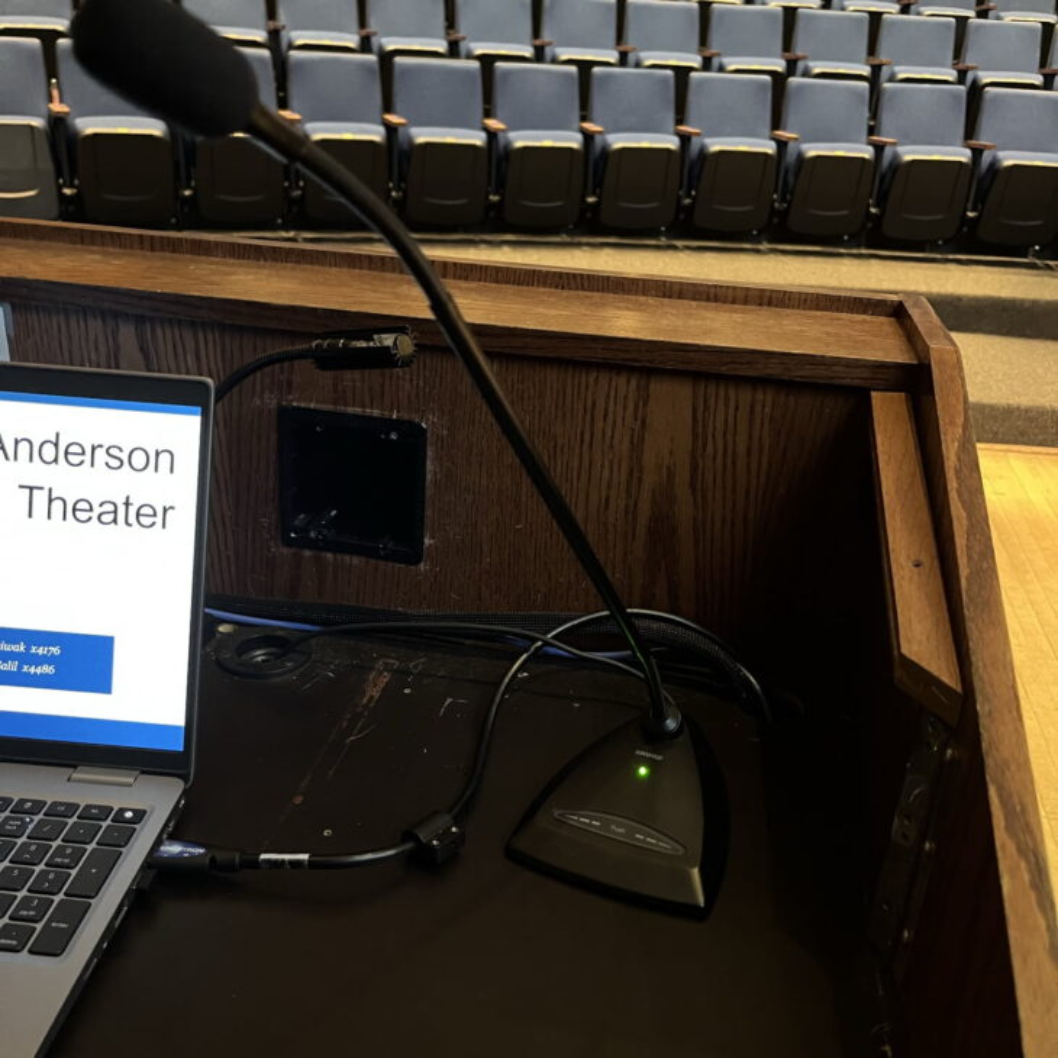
Roughly how long would you say the cable plug @ (193, 858) is (inches)? Just the number.
1.9
Is the breadth of the microphone base smaller than 10 inches?
Yep.
Jaw opening for the cable plug @ (193, 858) (inches)? Just the number.
0.6
